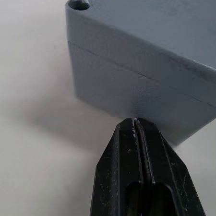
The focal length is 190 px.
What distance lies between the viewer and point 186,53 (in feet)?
0.200

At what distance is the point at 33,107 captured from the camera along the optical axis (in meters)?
0.106

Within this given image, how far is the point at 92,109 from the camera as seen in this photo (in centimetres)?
10.5

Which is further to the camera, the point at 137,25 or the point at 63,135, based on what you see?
the point at 63,135

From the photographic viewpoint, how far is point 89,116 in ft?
0.345

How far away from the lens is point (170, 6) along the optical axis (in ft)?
0.241

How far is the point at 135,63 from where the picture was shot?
0.069 metres

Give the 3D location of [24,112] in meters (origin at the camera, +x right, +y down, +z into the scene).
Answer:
(-0.046, 0.002, 0.104)

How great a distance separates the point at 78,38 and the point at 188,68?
0.132 ft

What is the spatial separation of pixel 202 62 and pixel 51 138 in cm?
7.8

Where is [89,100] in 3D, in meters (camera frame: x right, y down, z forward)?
(-0.010, -0.004, 0.101)

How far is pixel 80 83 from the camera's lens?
93 millimetres

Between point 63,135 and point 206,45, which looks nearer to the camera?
point 206,45

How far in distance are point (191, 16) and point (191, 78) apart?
2.7 centimetres

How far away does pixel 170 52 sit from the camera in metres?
0.060

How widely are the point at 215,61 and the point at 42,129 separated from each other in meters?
0.085

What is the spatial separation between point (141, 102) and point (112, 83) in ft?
0.048

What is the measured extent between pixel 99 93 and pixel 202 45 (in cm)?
4.9

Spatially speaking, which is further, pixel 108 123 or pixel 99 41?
pixel 108 123

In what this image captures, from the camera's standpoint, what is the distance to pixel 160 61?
64mm

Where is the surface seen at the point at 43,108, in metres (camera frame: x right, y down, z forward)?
(-0.036, 0.000, 0.107)
